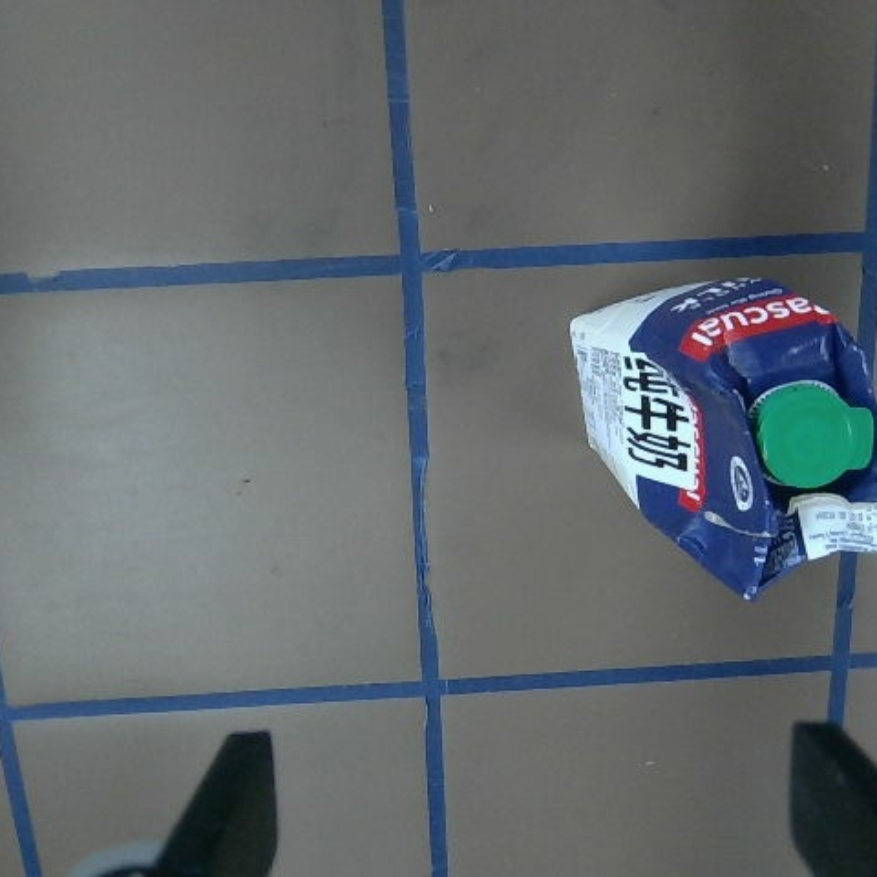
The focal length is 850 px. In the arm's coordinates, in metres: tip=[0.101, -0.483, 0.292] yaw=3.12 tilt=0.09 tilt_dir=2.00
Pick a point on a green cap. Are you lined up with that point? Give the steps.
Green cap: pixel (812, 437)
Spot straight below the gripper: (466, 444)
Offset right in the picture ≈ 0.098 m
Offset up in the picture ≈ 0.037 m
Picture right, in the arm's axes = (cos(yaw), sin(yaw)) = (cos(3.12), sin(3.12)) = (-1.000, 0.022)
Picture up, in the arm's axes = (-sin(yaw), cos(yaw)) = (-0.022, -1.000)
Move = offset right × picture right + offset up × picture up = 0.098 × (-1.000, 0.022) + 0.037 × (-0.022, -1.000) = (-0.099, -0.035) m
Goal = tip + move = (0.101, -0.483) + (-0.099, -0.035) = (0.002, -0.518) m
Distance to move = √((-0.099)² + (-0.035)²) = 0.105 m
Lined up (within 0.02 m)? 0.105 ≥ 0.02, so no
